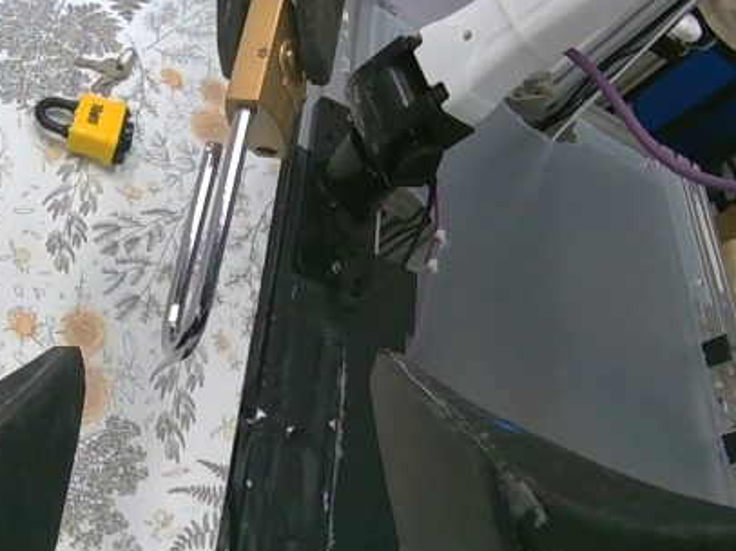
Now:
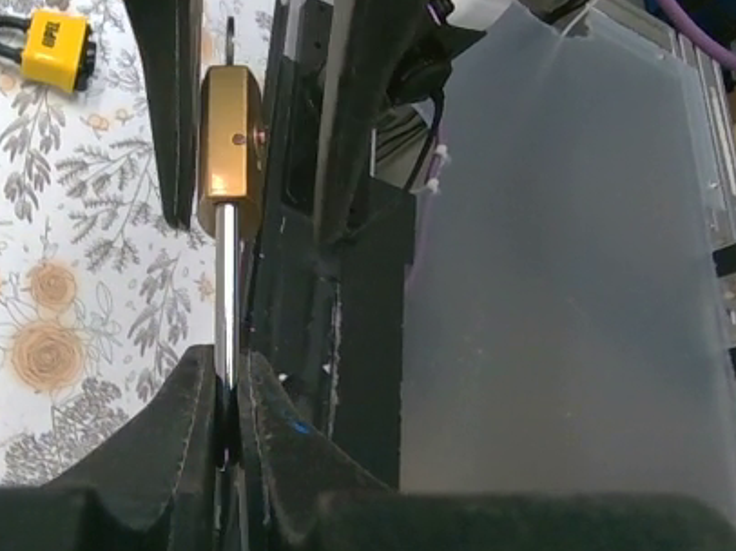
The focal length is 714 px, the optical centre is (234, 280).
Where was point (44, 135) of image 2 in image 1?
[83, 199]
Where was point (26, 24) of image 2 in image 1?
[73, 105]
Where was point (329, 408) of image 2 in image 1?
[333, 461]
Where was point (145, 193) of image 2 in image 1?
[170, 255]
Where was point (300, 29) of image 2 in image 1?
[312, 122]
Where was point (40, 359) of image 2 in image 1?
hidden
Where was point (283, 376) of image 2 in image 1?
[291, 428]
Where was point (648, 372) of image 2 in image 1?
[641, 451]
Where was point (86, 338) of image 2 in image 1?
[111, 379]
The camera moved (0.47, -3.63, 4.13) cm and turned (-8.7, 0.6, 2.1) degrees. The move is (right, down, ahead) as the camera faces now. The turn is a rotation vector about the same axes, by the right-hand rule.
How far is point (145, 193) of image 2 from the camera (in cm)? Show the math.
Match in image 1: (170, 255)
Lens distortion: small
Corrected for the turn = (170, 255) rotated by (8.7, -0.6, -2.1) degrees = (158, 148)
Disparity in y = 148 − 193 = -45 px
Pixels from centre = 148 − 280 = -132 px
Depth = (focal length × move down − pixels from centre × move ahead) / disparity = (714 × (-3.63) − (-132) × 4.13) / (-45) = (-2591.82 − (-545.16)) / (-45) = -2046.66 / (-45) = 45.5 cm
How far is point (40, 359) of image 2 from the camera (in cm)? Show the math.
Match in image 1: hidden, so can't triangulate
Depth by eye ≈ 39.7 cm
